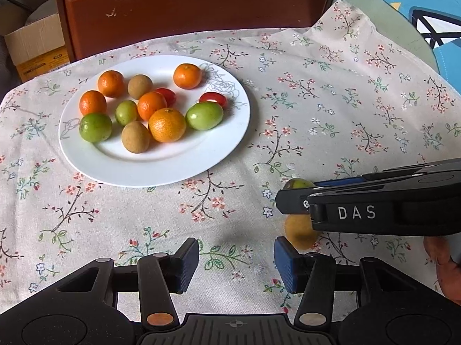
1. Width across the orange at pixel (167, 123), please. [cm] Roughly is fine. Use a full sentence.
Edge to edge, the orange at pixel (167, 123) spans 3 centimeters.
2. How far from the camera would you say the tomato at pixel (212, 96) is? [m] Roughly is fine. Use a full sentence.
From where the picture was taken, the tomato at pixel (212, 96) is about 0.26 meters away.
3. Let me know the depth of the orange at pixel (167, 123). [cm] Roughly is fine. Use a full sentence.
The camera sees the orange at pixel (167, 123) at a depth of 22 centimeters.
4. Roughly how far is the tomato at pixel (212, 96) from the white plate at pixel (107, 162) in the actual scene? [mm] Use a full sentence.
Taking depth into account, the tomato at pixel (212, 96) and the white plate at pixel (107, 162) are 123 millimeters apart.
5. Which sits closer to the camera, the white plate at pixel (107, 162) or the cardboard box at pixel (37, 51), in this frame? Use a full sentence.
Looking at the white plate at pixel (107, 162) and the cardboard box at pixel (37, 51), what sits nearer the lens is the white plate.
